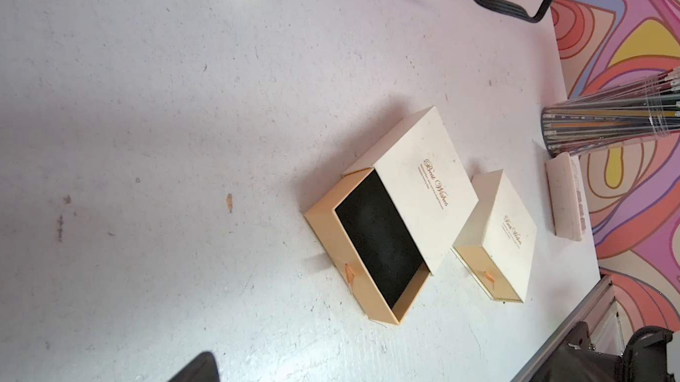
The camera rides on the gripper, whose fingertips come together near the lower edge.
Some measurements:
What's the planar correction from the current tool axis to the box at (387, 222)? right: 0.004 m and down: 0.043 m
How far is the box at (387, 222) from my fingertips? about 0.144 m
